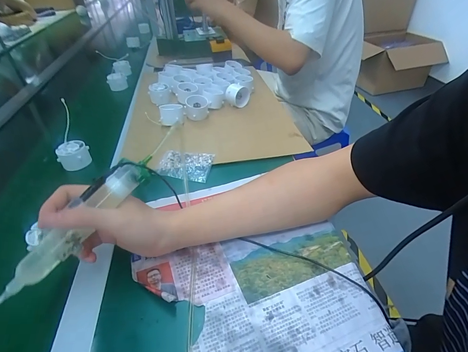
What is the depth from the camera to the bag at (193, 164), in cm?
49.5
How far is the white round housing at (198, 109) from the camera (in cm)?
63.6
